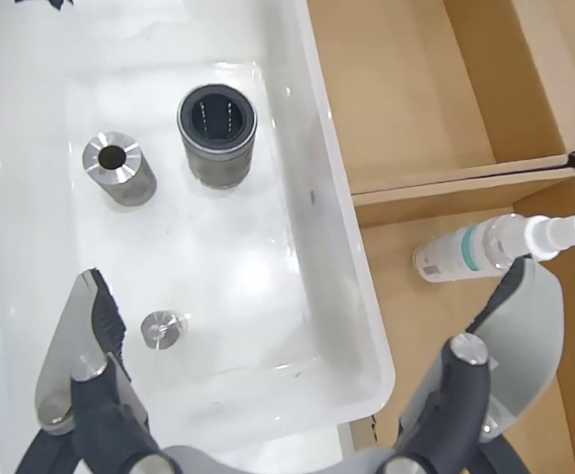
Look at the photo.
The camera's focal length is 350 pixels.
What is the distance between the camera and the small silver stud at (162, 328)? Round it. Its depth is about 22 centimeters.
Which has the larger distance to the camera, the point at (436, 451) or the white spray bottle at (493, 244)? The white spray bottle at (493, 244) is farther.
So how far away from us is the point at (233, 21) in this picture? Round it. The camera is 26 centimeters from the point at (233, 21).
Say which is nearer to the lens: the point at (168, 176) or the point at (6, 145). The point at (6, 145) sits closer.
